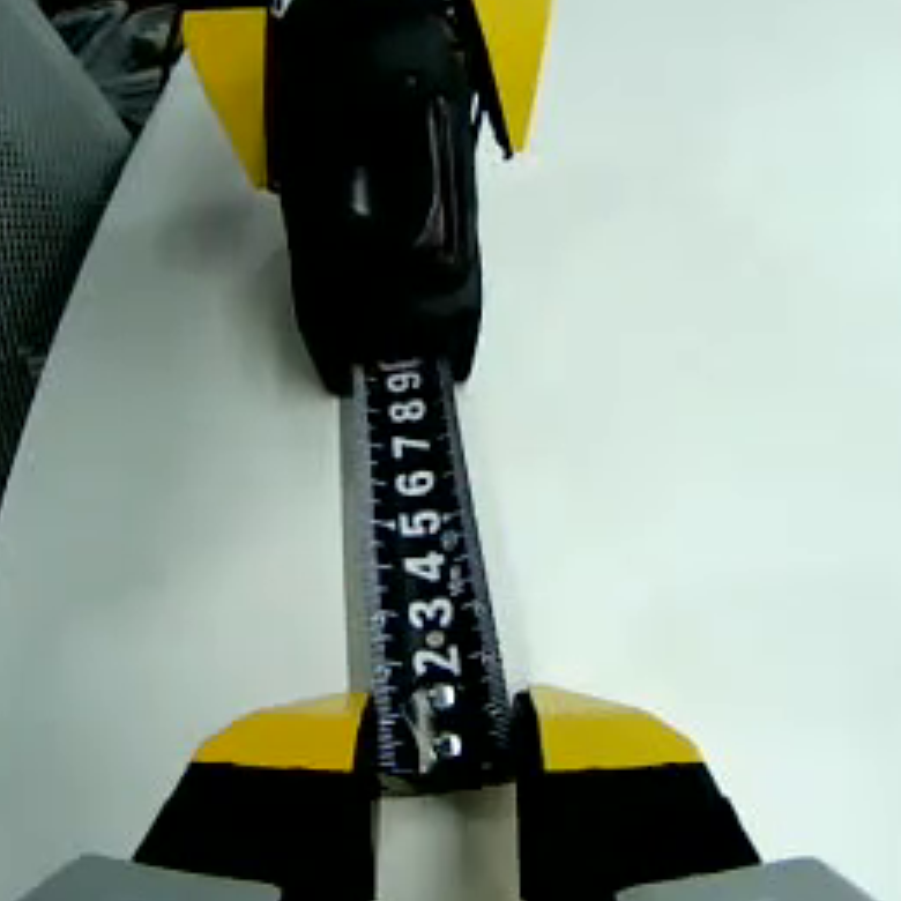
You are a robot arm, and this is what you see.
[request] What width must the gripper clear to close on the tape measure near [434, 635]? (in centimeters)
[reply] 2.3 cm wide.
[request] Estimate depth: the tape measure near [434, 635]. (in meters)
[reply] 0.124 m, roughly.
